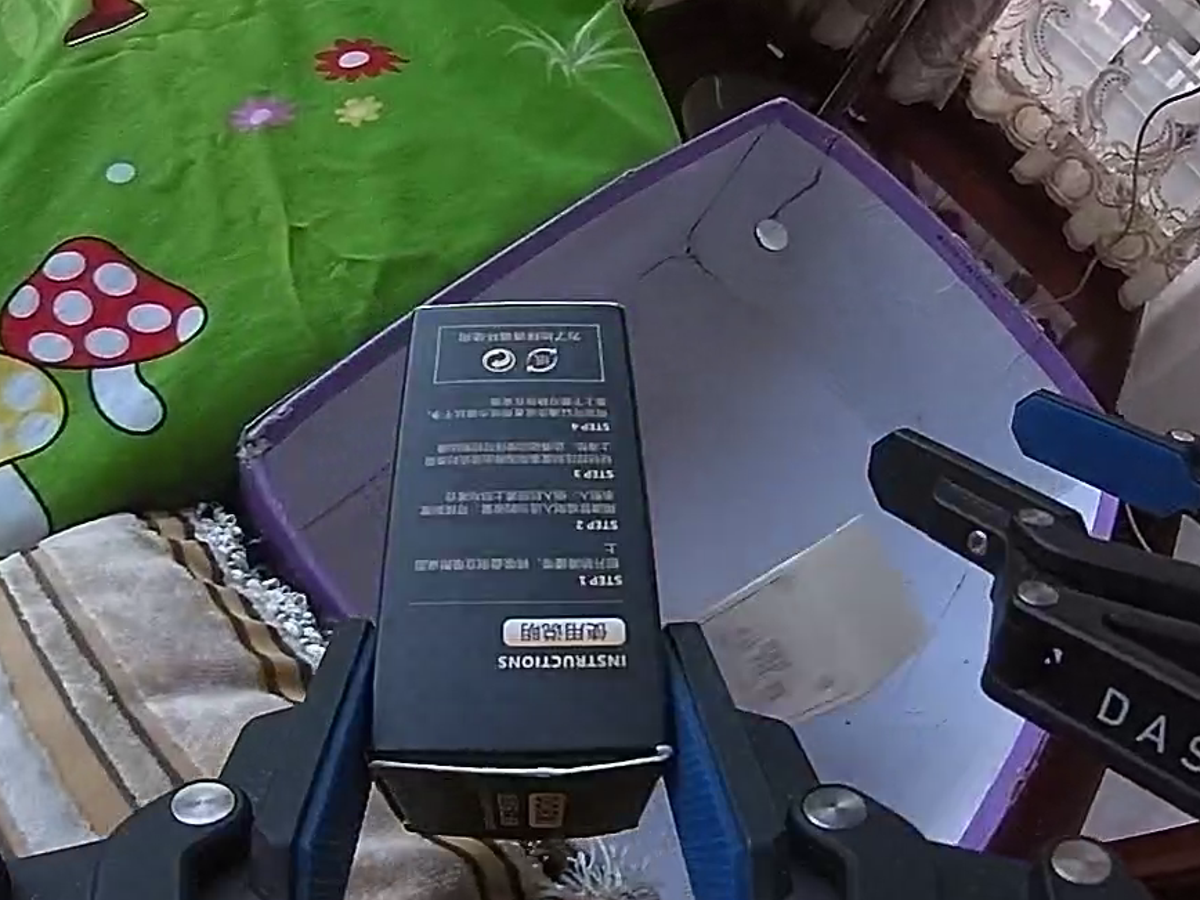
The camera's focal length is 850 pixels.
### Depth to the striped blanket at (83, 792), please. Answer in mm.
118 millimeters or so.

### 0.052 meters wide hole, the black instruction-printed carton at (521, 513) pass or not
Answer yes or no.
Yes

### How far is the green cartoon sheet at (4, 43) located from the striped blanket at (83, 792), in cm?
About 29.2 centimeters apart.

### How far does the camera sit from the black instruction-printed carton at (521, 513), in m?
I'd estimate 0.119 meters.

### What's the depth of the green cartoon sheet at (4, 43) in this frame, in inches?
Somewhere near 10.7 inches.

